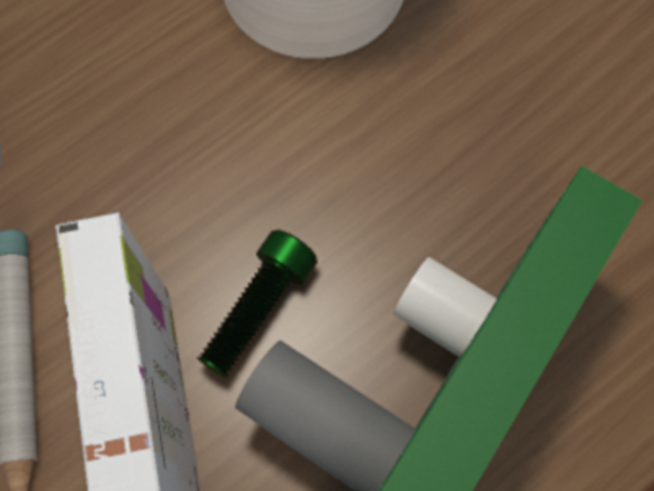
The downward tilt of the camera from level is 72 degrees.
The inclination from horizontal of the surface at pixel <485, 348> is 0 degrees.
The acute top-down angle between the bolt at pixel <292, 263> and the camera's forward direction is 33 degrees.
